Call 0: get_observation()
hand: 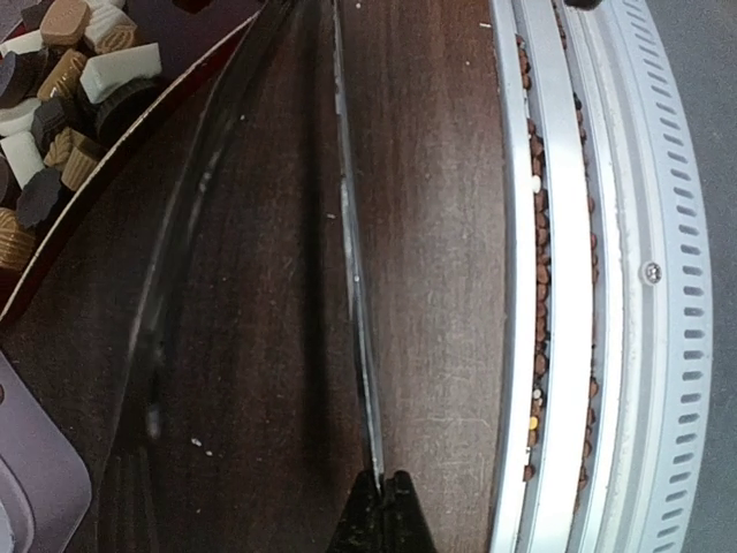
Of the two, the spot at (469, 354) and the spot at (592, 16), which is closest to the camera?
The spot at (469, 354)
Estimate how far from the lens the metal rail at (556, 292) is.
~156 millimeters
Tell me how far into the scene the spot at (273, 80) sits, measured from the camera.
~158 millimeters
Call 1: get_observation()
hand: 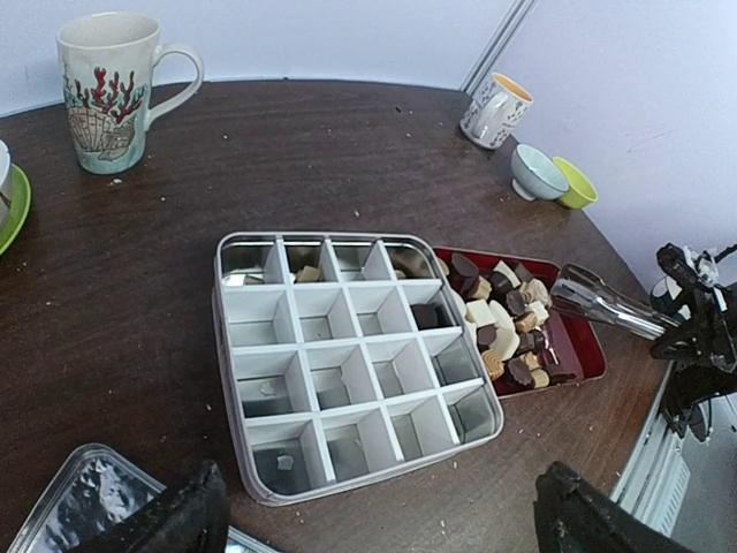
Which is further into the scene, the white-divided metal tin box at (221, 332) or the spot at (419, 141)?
The spot at (419, 141)
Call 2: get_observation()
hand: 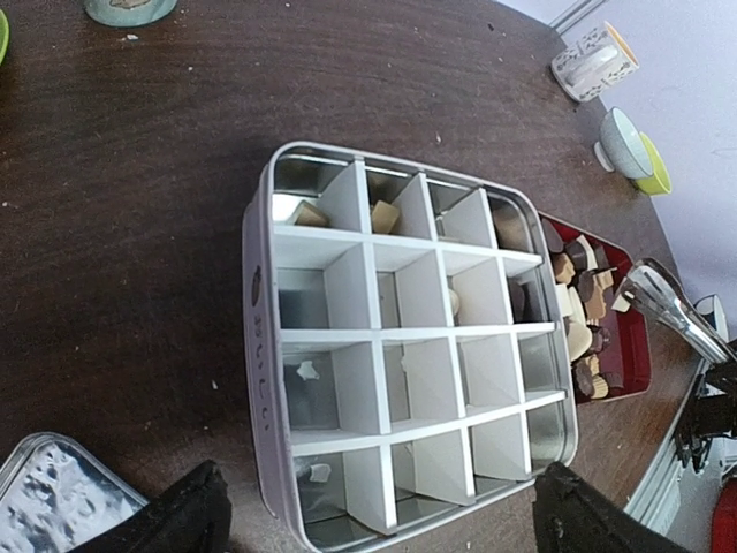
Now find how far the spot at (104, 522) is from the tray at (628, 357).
~475 millimeters
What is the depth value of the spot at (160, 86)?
~196 millimeters
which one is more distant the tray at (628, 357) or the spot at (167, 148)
The tray at (628, 357)
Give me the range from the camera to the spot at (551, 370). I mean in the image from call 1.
~363 millimeters
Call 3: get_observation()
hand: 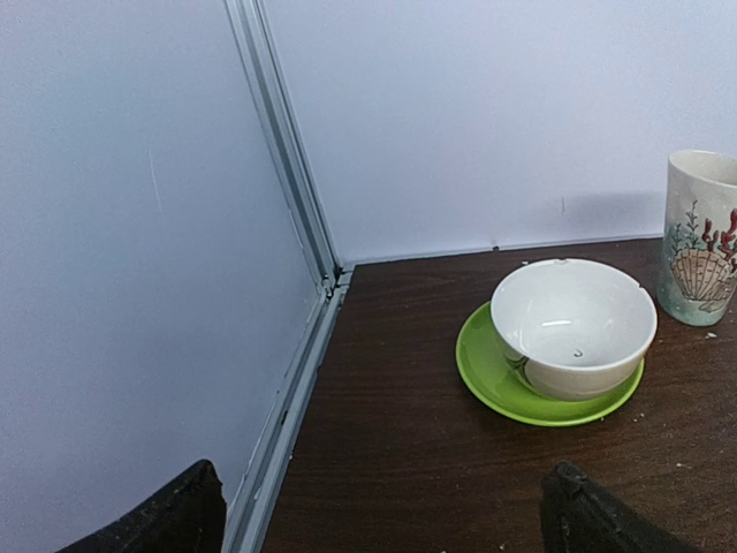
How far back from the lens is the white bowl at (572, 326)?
~281 millimeters
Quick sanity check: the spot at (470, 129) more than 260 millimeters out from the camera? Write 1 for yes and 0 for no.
1
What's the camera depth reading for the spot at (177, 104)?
~261 millimeters
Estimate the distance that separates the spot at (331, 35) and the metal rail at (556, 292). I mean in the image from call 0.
~162 millimeters
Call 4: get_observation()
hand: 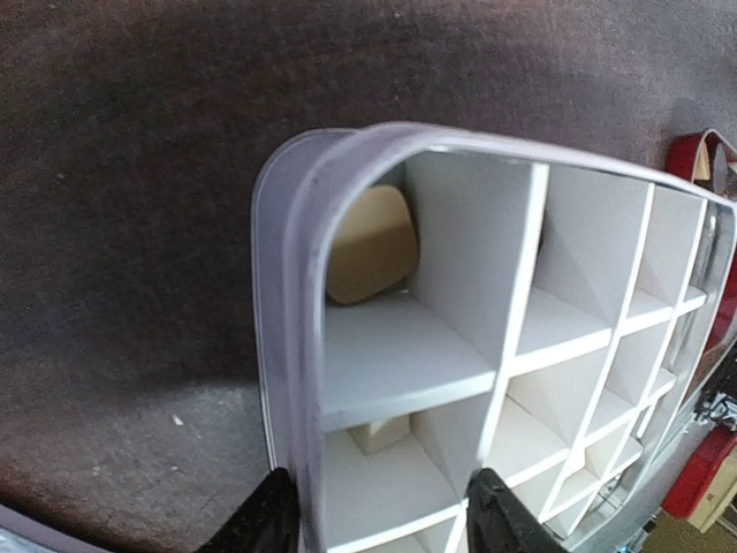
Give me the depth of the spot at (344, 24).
~85 millimeters
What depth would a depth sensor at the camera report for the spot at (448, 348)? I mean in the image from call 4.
~84 millimeters
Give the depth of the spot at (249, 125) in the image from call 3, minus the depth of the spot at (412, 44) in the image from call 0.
211 millimeters
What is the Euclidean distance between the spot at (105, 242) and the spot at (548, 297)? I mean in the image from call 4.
~126 millimeters
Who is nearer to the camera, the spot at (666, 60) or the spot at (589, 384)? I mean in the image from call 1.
The spot at (589, 384)
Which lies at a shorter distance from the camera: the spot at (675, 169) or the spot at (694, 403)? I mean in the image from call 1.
The spot at (694, 403)
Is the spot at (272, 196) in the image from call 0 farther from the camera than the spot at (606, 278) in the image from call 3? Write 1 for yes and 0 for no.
0
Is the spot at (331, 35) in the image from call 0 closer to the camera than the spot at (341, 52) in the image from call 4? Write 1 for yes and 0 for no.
0
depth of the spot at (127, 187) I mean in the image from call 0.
~147 millimeters
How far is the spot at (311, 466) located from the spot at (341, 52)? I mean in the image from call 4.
~97 millimeters
